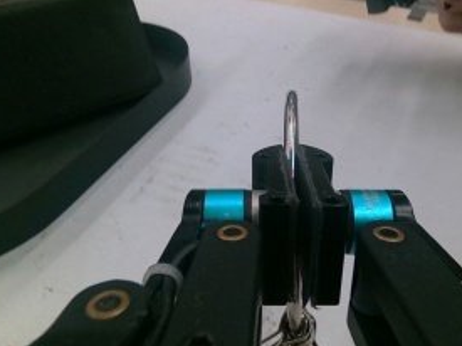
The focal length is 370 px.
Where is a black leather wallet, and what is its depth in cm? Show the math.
Pixel: (21, 66)
Edges: (10, 2), (34, 131)
Apparent size = √((34 - 10)² + (131 - 2)²) = 131 px
True size ≈ 9.5 cm
Distance from the camera = focal length · true size / apparent size = 370 · 9.5 / 131 = 26.8 cm
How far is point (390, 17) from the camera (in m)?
0.474
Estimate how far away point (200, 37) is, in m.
0.429
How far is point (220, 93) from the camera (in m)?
0.344
